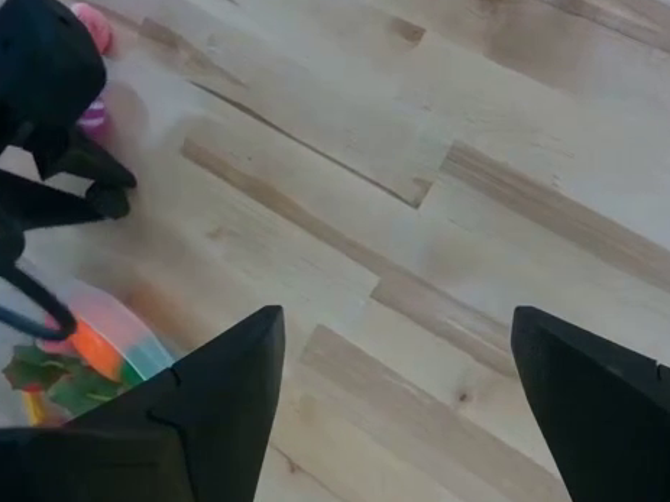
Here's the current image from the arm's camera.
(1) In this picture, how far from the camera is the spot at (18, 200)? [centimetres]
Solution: Approximately 29.1cm.
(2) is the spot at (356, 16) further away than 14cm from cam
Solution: yes
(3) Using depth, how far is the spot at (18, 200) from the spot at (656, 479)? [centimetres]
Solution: 33.1cm or so.
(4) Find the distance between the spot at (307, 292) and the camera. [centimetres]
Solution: 28.9cm.
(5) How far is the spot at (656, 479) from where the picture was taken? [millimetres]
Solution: Looks like 62mm.
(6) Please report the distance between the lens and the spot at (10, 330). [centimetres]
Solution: The camera is 37.9cm from the spot at (10, 330).
